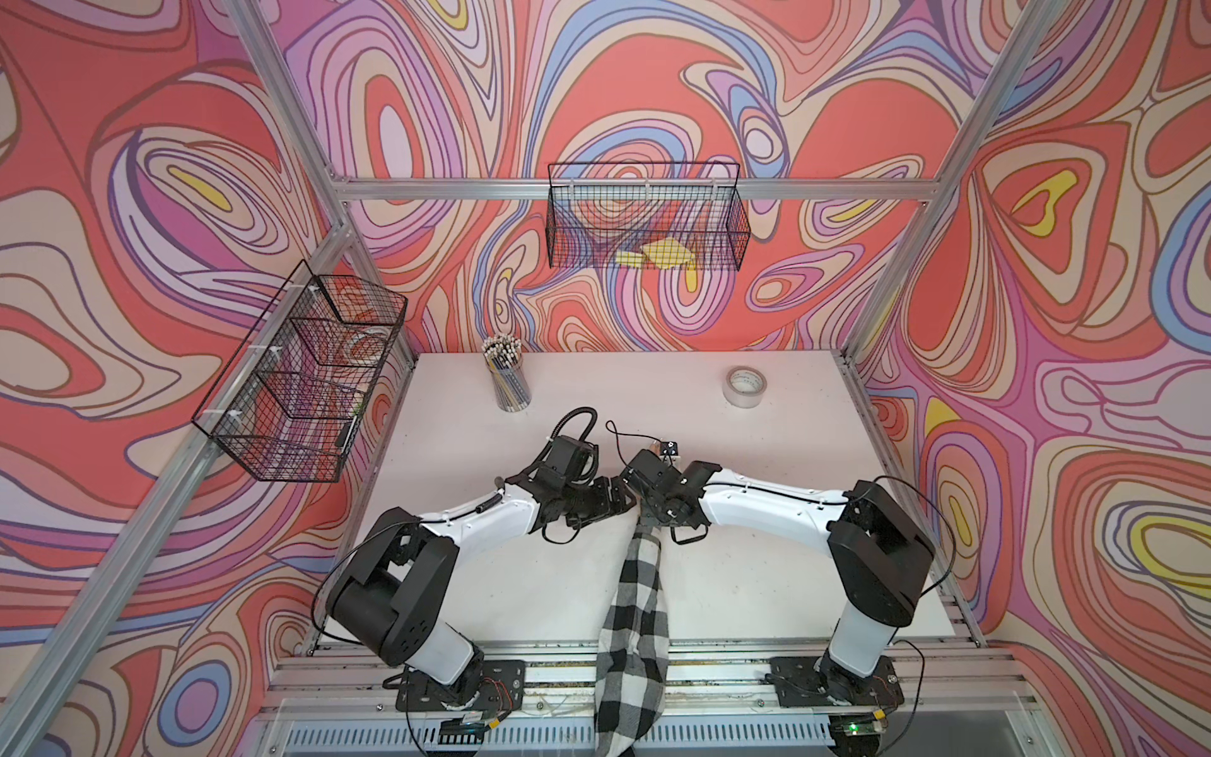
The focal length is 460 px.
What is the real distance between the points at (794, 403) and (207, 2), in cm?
126.0
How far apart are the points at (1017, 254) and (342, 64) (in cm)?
115.4
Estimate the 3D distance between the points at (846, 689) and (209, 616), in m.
0.893
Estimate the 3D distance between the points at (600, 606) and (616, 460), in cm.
30.0
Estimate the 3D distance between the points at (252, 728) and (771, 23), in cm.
138.2
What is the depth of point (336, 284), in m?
0.942
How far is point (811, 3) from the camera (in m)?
0.725
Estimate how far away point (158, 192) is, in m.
0.575
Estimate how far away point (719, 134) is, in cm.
86.5
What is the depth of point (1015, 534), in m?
0.764
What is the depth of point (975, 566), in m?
0.854
